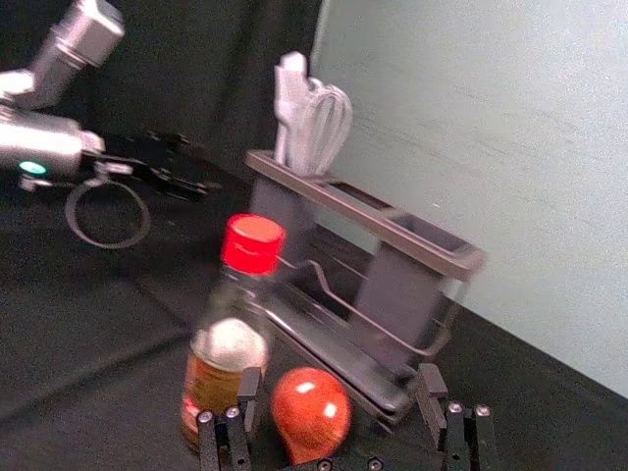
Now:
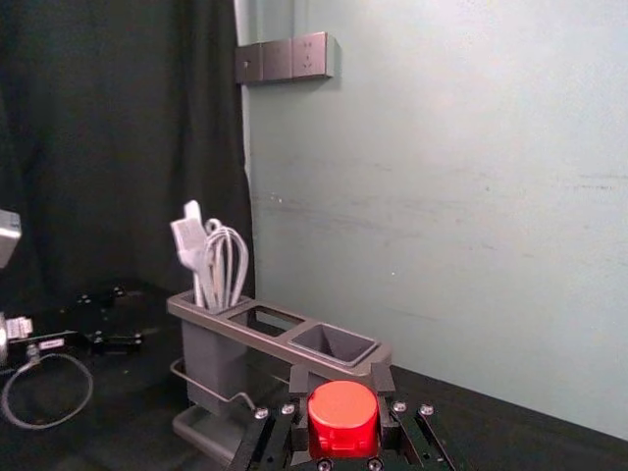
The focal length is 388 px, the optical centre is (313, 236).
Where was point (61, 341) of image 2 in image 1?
[128, 169]
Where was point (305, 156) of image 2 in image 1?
[382, 60]
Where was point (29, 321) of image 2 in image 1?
[101, 139]
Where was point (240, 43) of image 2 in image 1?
out of view
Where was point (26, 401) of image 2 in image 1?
[83, 221]
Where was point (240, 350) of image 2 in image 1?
[311, 225]
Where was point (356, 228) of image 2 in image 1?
[413, 150]
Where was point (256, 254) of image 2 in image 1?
hidden
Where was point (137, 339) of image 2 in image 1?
[200, 188]
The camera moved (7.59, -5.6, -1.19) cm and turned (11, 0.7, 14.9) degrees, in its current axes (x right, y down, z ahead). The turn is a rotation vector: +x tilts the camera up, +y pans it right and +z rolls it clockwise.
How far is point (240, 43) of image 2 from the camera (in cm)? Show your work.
In image 1: out of view, so can't triangulate
Depth by eye ≈ 93.1 cm
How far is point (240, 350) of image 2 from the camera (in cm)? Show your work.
In image 1: (311, 225)
Lens distortion: small
Corrected for the turn = (311, 225) rotated by (-11, -0.7, -14.9) degrees = (313, 301)
Disparity in x = 313 - 240 = 73 px
Pixels from centre = 313 - 313 = 0 px
Depth = (focal length × move right - pixels from centre × move ahead) / disparity = (388 × 7.59 - 0 × (-1.19)) / 73 = (2944.92 - 0) / 73 = 2944.92 / 73 = 40.3 cm
